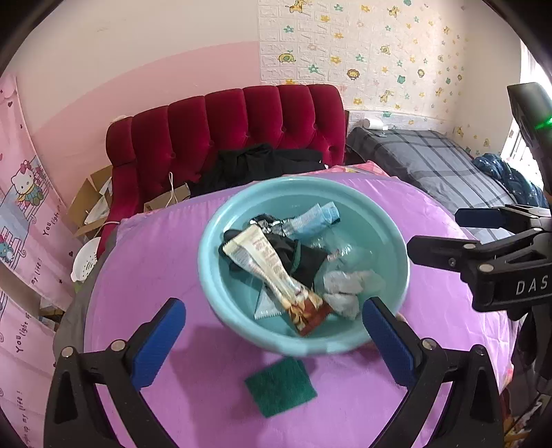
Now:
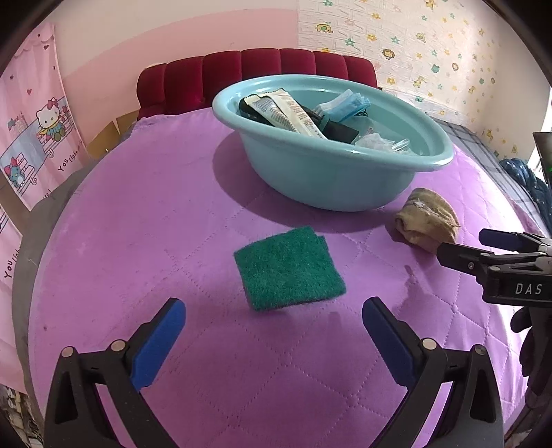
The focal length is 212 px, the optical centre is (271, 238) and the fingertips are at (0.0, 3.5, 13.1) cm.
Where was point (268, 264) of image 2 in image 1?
[267, 388]
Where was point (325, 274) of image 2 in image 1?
[304, 389]
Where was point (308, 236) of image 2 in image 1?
[291, 365]
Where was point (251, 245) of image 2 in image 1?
[255, 375]
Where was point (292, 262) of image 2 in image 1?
[282, 386]
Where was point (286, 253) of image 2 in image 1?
[277, 380]
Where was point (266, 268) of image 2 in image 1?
[267, 392]
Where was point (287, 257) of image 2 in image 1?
[278, 383]
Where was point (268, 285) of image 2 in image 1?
[270, 404]
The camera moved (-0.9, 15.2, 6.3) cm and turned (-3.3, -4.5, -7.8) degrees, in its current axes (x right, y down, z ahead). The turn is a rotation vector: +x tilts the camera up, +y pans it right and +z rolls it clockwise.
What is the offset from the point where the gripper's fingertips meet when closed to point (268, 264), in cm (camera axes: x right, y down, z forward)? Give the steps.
In image 1: (267, 388)
Lens distortion: too large to triangulate
Estimated depth ~ 16.2 cm
Right of the camera = (x - centre x) * depth / focal length = (268 - 271) * 16.2 / 212 = -0.2 cm
Down from the camera = (y - centre y) * depth / focal length = (264 - 238) * 16.2 / 212 = 2.0 cm
From the fingertips = (right, down, depth) - fingertips = (-0.2, 2.0, 16.2) - (0.0, 3.5, 13.1) = (-0.2, -1.5, 3.1) cm
Would closing now pinch that exact spot? no
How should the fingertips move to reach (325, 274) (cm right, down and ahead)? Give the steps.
In image 1: (304, 389)
Lens distortion: too large to triangulate
Estimated depth ~ 15.7 cm
Right of the camera = (x - centre x) * depth / focal length = (325 - 271) * 15.7 / 212 = 4.0 cm
Down from the camera = (y - centre y) * depth / focal length = (274 - 238) * 15.7 / 212 = 2.7 cm
From the fingertips = (right, down, depth) - fingertips = (4.0, 2.7, 15.7) - (0.0, 3.5, 13.1) = (4.0, -0.8, 2.6) cm
Would closing now pinch that exact spot? no
